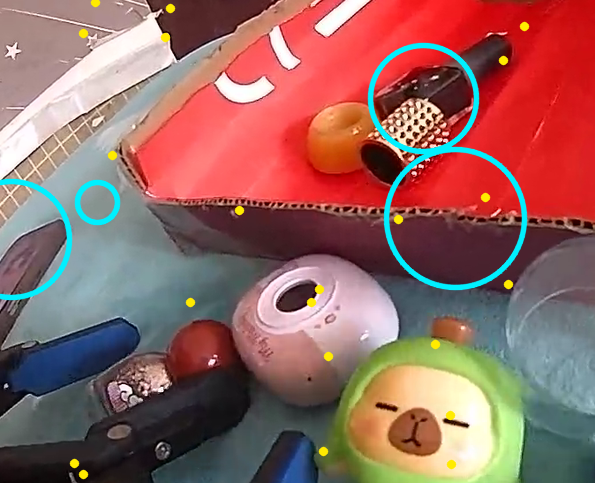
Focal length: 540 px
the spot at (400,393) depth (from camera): 9.7 centimetres
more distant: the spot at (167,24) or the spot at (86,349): the spot at (167,24)
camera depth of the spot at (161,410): 14.2 centimetres
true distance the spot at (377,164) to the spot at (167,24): 95.7 centimetres
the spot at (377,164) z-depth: 20.9 centimetres
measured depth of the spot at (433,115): 20.8 centimetres
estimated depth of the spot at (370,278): 15.9 centimetres
